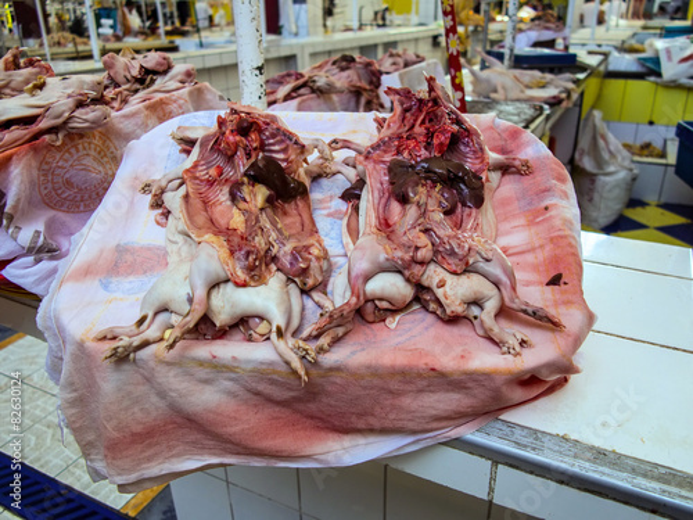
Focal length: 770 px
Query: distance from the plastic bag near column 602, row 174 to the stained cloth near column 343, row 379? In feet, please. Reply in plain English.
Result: The distance is about 7.9 feet.
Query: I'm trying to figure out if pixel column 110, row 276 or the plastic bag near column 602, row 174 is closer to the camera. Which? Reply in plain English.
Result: Should be pixel column 110, row 276.
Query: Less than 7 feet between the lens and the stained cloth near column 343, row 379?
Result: yes
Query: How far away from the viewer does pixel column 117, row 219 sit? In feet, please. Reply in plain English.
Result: Around 4.8 feet.
